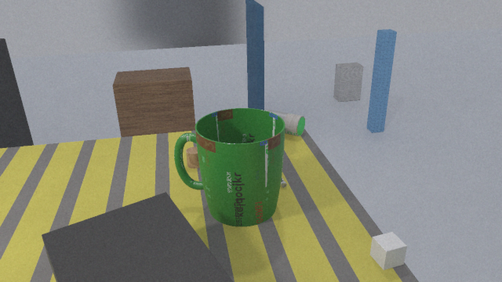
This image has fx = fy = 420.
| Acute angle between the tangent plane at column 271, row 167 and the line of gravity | 3° |
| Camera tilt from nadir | 64° |
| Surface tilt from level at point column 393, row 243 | 0° |
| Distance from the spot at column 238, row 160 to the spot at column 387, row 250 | 0.163 metres |
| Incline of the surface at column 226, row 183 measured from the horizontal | 86° |
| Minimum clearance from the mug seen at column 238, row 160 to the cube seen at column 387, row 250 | 0.111 metres |
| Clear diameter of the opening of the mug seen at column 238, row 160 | 0.093 metres |
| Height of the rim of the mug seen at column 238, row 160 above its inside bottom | 0.103 metres |
